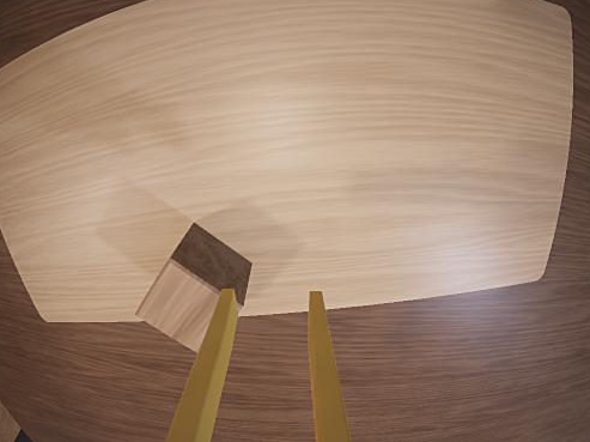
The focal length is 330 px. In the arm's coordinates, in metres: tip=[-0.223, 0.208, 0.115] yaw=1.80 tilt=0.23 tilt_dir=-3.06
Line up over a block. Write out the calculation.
Block: pixel (194, 286)
Spot straight below the gripper: (279, 224)
Error right in the picture ≈ -0.039 m
Error up in the picture ≈ -0.013 m
Picture right, in the arm's axes = (cos(yaw), sin(yaw)) = (cos(1.80), sin(1.80)) = (-0.227, 0.974)
Picture up, in the arm's axes = (-sin(yaw), cos(yaw)) = (-0.974, -0.227)
Move = error right * picture right + error up * picture up = -0.039 * (-0.227, 0.974) + (-0.013) * (-0.974, -0.227) = (0.022, -0.035) m
New position = tip + move = (-0.223, 0.208) + (0.022, -0.035) = (-0.201, 0.173) m
Distance to move = sqrt(0.022^2 + (-0.035)^2) = 0.041 m
Lined up before the move (within 0.02 m)? 0.041 >= 0.02, so no
